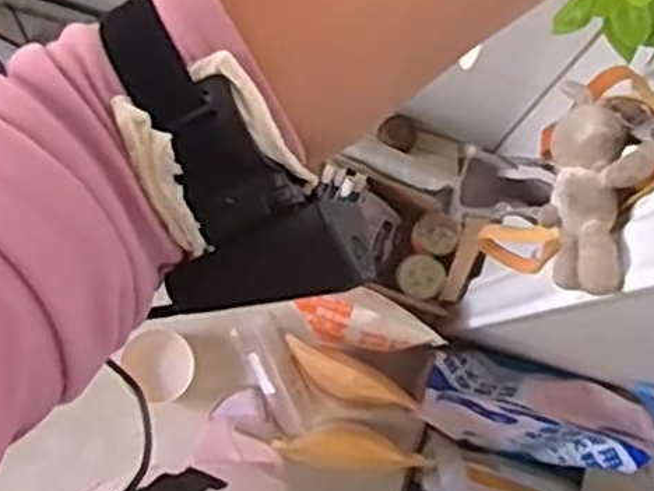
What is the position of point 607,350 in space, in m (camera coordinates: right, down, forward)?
(0.363, 0.135, 1.193)

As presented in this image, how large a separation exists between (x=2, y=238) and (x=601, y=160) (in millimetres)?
470

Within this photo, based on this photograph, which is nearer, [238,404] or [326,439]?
[326,439]

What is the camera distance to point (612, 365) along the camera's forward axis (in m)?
1.20

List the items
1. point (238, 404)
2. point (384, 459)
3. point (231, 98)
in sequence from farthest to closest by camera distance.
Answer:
point (238, 404), point (384, 459), point (231, 98)

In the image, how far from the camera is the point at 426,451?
1.32 m

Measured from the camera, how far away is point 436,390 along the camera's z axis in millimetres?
1156

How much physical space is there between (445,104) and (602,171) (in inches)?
31.61

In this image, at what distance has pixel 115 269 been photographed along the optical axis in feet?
0.90

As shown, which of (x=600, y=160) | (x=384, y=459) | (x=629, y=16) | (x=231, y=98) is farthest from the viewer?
(x=384, y=459)

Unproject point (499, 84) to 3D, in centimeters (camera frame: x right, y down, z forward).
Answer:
(26.2, -24.5, 137.3)

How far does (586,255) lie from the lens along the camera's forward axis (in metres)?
0.61

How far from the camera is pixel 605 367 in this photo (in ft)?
3.95

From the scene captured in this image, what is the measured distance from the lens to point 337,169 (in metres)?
1.27

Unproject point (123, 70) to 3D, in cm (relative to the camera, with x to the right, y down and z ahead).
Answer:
(-6.6, -5.7, 28.6)

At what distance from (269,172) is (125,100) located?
0.05 meters

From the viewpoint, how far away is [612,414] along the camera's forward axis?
47.02 inches

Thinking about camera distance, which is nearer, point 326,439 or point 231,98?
point 231,98

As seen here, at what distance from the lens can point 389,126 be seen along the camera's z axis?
4.537ft

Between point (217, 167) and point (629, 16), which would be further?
point (629, 16)

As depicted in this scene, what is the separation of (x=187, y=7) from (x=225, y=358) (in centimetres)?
111.5

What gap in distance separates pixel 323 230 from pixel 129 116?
2.84 inches

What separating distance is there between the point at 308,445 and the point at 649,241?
2.294 ft
